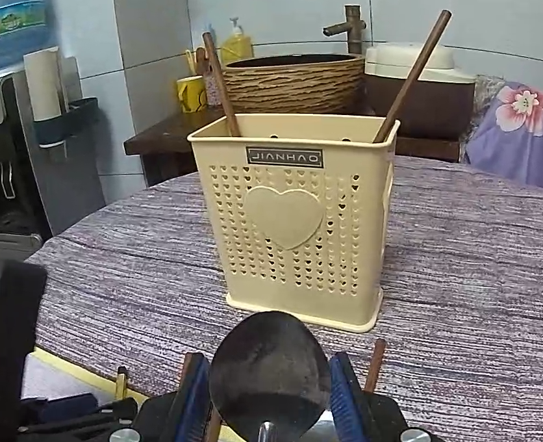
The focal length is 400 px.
> Does the cloth-covered round table located at x=528, y=259 appear deeper in the image than the spot at pixel x=336, y=179?
(A) Yes (B) No
A
> From where the camera is, is the spot at pixel x=248, y=332 the more distant one compared to the spot at pixel x=10, y=216?
(A) Yes (B) No
B
> Determine the distance from the cloth-covered round table located at x=528, y=259 to the spot at pixel x=336, y=179.
(A) 19 in (B) 33 in (C) 11 in
C
> Is the spot at pixel x=26, y=301 nearer than 10 in to the camera or not?
(A) No (B) Yes
B
